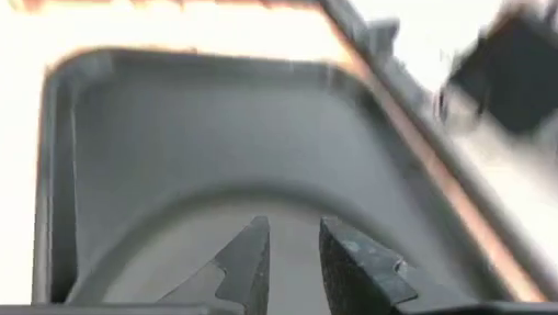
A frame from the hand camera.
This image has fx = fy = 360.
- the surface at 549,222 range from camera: 1788 millimetres
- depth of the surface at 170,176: 291 millimetres
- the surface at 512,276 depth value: 339 millimetres
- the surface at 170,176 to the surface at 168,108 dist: 81 millimetres
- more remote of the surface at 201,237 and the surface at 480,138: the surface at 480,138
